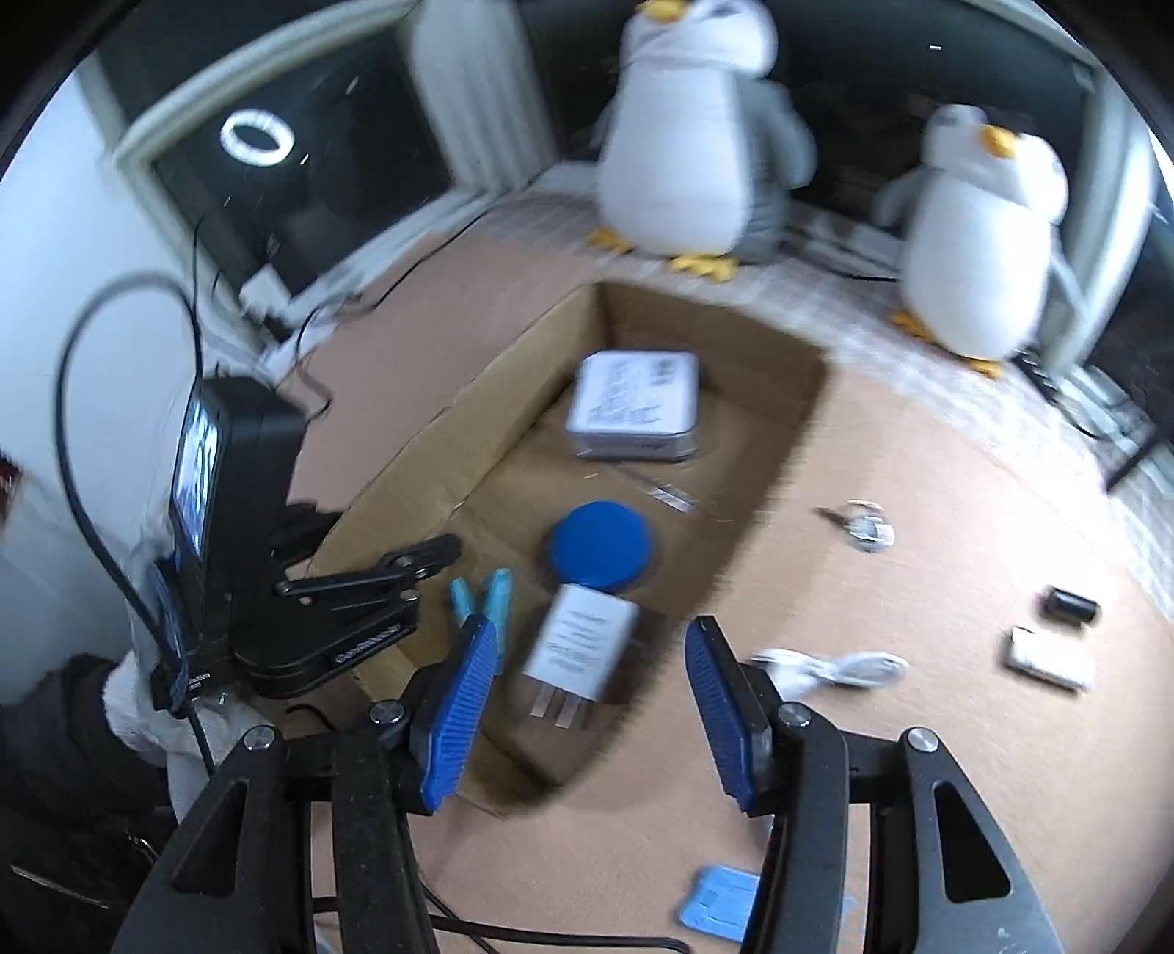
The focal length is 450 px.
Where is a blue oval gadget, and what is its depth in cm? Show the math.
Location: (601, 544)
Opposite edges: (553, 533), (650, 556)
Size in pixels = √((650 − 553)² + (556 − 533)²) = 100 px
Physical size ≈ 5.3 cm
Distance from the camera = focal length × physical size ÷ size in pixels = 450 × 5.3 ÷ 100 = 23.9 cm
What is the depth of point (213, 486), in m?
0.098
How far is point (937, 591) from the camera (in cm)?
19.3
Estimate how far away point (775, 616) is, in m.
0.211
